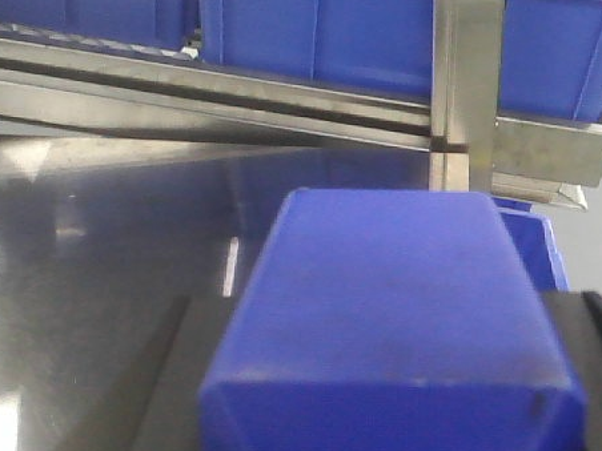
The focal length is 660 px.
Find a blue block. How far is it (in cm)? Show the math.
Location: (390, 366)
Endpoints: (220, 345), (560, 345)
Size in pixels = 560 - 220 = 340 px
Real size ≈ 3.9 cm
Depth = focal length · real size / size in pixels = 660 · 3.9 / 340 = 7.6 cm
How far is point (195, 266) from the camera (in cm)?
50.5
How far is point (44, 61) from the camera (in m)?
0.722
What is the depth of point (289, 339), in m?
0.079
